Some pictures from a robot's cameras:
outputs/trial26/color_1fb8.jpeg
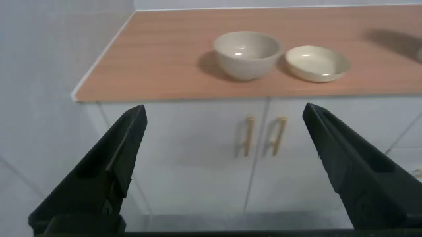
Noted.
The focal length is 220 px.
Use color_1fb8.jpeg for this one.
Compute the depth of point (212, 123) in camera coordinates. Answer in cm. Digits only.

49.9

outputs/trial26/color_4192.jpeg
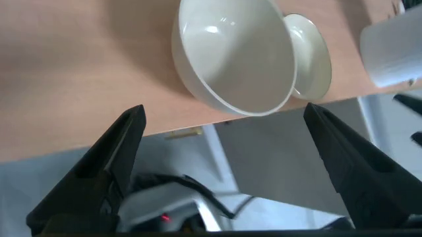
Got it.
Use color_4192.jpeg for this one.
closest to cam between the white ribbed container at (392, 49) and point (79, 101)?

point (79, 101)

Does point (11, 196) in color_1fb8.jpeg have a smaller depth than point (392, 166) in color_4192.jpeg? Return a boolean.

False

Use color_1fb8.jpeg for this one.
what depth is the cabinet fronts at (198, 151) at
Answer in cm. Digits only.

57.8

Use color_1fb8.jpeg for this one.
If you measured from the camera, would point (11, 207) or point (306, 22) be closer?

point (11, 207)

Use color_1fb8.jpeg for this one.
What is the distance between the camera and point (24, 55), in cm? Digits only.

29.2

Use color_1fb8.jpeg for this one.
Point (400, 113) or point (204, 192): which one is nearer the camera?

point (400, 113)

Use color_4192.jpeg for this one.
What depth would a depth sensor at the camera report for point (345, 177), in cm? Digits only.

9.1

